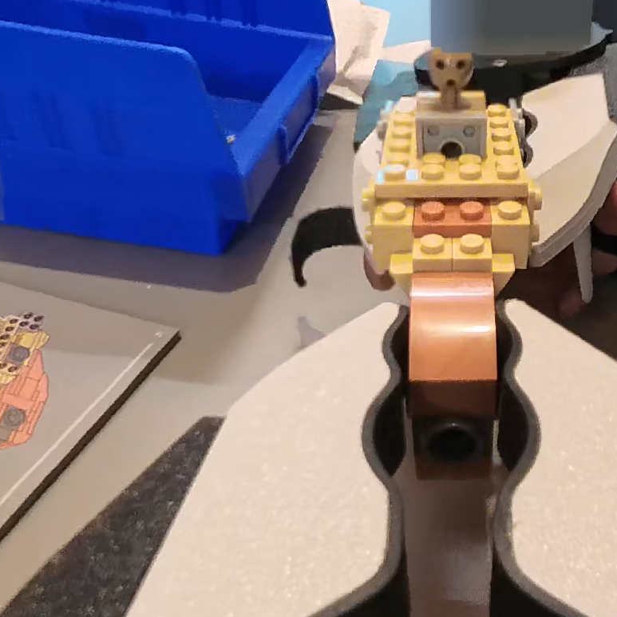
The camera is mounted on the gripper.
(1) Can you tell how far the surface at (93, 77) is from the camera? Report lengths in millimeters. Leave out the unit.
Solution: 288
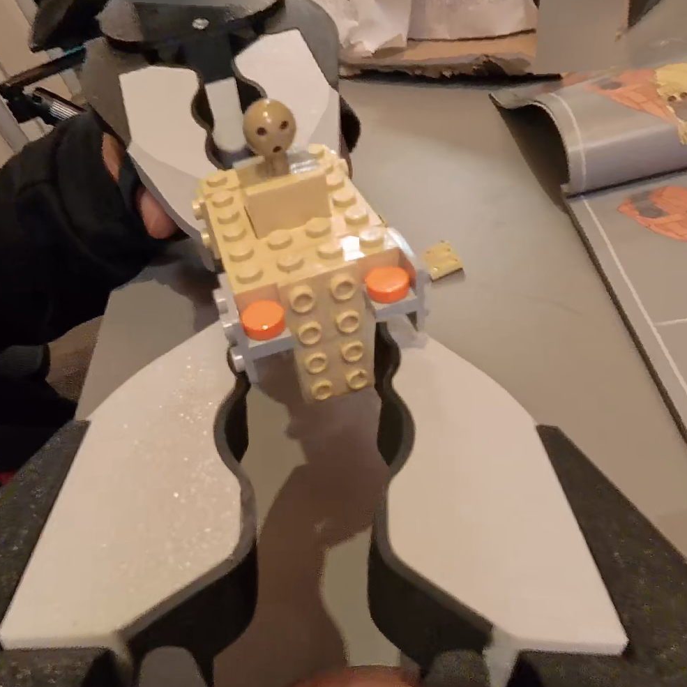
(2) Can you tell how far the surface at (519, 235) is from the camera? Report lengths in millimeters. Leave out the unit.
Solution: 275
